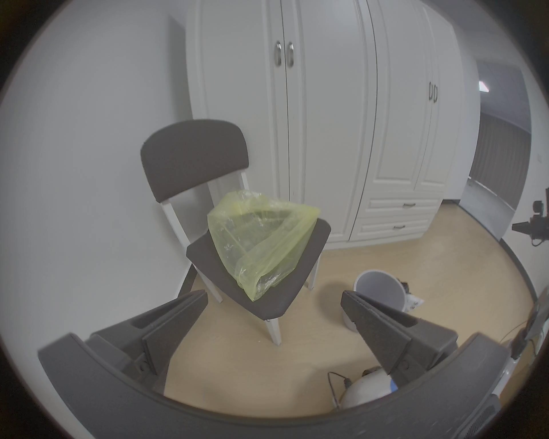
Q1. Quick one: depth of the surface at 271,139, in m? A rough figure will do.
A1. Somewhere near 0.57 metres.

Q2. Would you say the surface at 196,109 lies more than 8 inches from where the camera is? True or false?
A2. True

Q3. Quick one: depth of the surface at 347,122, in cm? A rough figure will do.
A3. Depth: 53 centimetres.

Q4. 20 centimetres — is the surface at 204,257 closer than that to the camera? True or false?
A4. False

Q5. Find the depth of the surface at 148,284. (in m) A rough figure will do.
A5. The surface at 148,284 sits about 0.47 metres away.

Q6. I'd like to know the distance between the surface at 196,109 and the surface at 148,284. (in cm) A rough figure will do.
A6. Around 76 centimetres.

